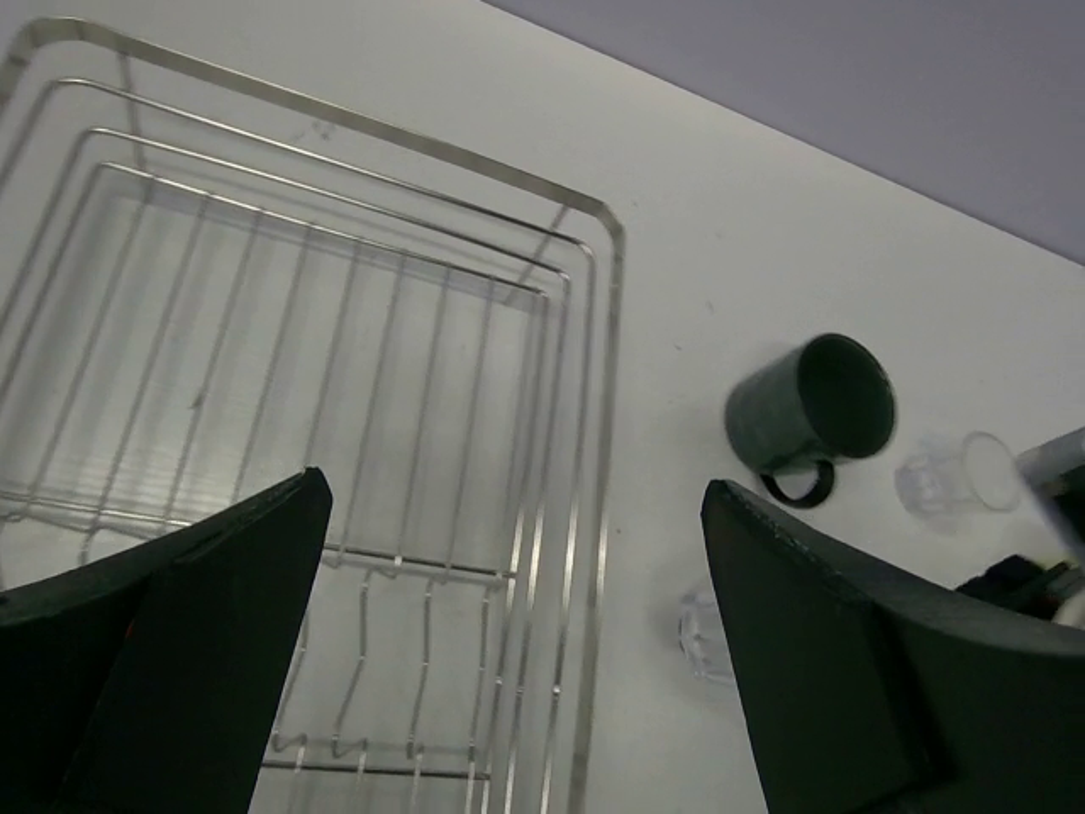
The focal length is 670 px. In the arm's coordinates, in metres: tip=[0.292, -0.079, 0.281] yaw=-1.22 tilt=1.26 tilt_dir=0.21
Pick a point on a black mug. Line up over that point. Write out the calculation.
Black mug: pixel (845, 423)
Spot straight below the gripper: (347, 586)
Error right in the picture ≈ 0.337 m
Error up in the picture ≈ 0.128 m
Picture right, in the arm's axes = (cos(yaw), sin(yaw)) = (cos(-1.22), sin(-1.22)) = (0.344, -0.939)
Picture up, in the arm's axes = (-sin(yaw), cos(yaw)) = (0.939, 0.344)
Move = error right × picture right + error up × picture up = 0.337 × (0.344, -0.939) + 0.128 × (0.939, 0.344) = (0.236, -0.272) m
Goal = tip + move = (0.292, -0.079) + (0.236, -0.272) = (0.528, -0.351) m
Length of the move = √(0.236² + (-0.272)²) = 0.360 m
Lined up before moving (within 0.02 m)? 0.360 ≥ 0.02, so no
